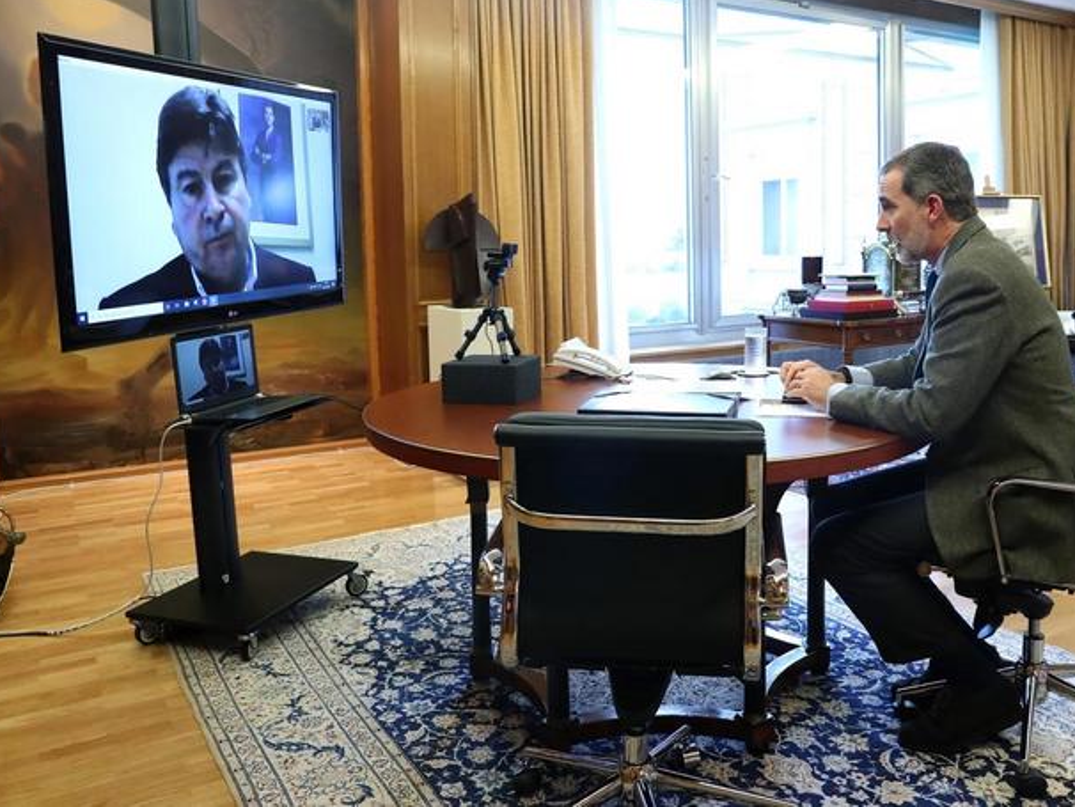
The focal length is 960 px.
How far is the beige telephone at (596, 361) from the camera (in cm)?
253.9
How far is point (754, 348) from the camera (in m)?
2.600
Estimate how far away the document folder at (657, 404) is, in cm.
198.9
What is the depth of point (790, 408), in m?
2.098
